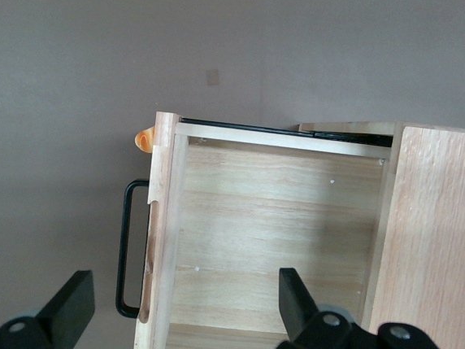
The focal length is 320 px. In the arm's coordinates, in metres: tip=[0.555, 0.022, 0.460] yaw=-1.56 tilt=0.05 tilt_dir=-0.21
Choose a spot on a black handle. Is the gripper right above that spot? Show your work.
Black handle: pixel (129, 311)
Going straight down, the gripper lands at: (194, 176)
Error right in the image ≈ -0.080 m
Error up in the image ≈ -0.157 m
Image right, in the arm's axes = (cos(yaw), sin(yaw)) = (cos(-1.56), sin(-1.56)) = (0.011, -1.000)
Image up, in the arm's axes = (-sin(yaw), cos(yaw)) = (1.000, 0.011)
Move = error right × image right + error up × image up = -0.080 × (0.011, -1.000) + (-0.157) × (1.000, 0.011) = (-0.158, 0.078) m
Goal = tip + move = (0.555, 0.022) + (-0.158, 0.078) = (0.397, 0.100) m
Length of the move = √((-0.158)² + 0.078²) = 0.176 m
Lined up (within 0.02 m)? 0.176 ≥ 0.02, so no
